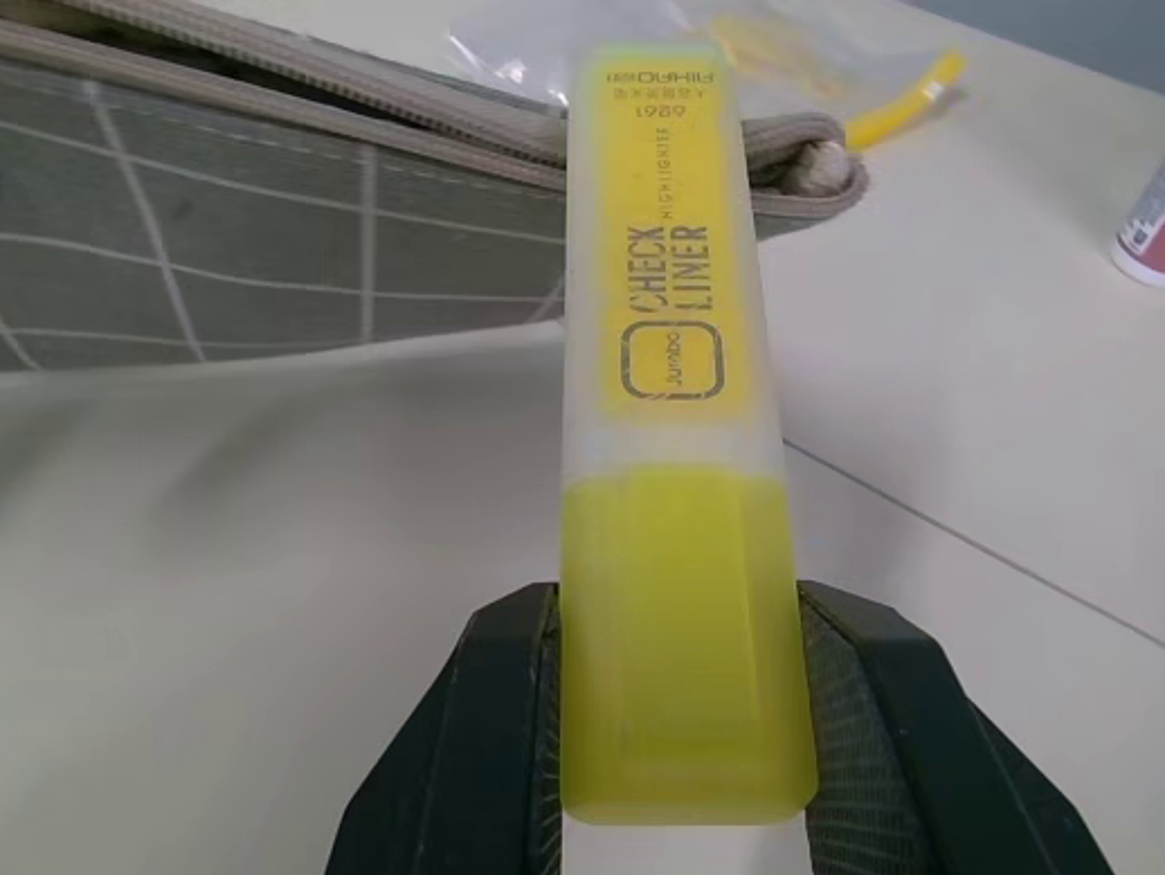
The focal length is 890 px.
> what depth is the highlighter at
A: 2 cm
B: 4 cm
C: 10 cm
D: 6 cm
C
